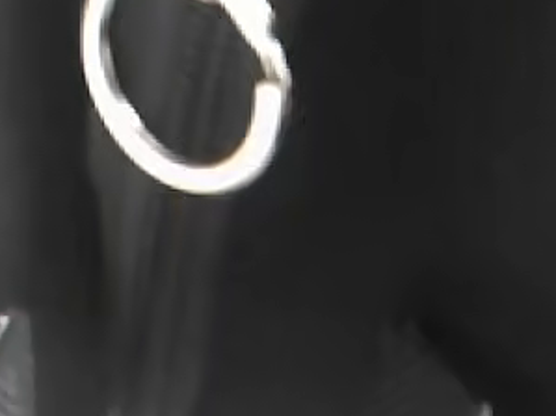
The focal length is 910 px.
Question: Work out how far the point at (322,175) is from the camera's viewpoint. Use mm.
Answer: 116 mm.

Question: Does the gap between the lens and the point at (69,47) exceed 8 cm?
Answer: Yes.

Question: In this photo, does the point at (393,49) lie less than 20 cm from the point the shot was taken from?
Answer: Yes.

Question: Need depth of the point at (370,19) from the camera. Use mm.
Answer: 106 mm.

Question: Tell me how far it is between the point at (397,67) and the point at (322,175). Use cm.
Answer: 1.7 cm.

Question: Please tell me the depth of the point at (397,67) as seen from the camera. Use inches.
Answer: 4.2 in.

